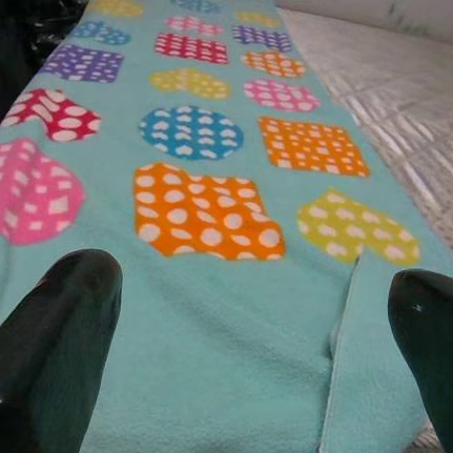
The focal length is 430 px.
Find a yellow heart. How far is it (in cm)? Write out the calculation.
Pixel: (335, 223)
Opposite edges: (302, 207), (414, 263)
Size in the image = √((414 - 302)² + (263 - 207)²) = 125 px
Actual size ≈ 12.1 cm
Depth = focal length × actual size / size in the image = 430 × 12.1 / 125 = 41.6 cm
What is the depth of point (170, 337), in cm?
28.5
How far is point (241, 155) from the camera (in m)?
0.505
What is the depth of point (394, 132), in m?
0.674
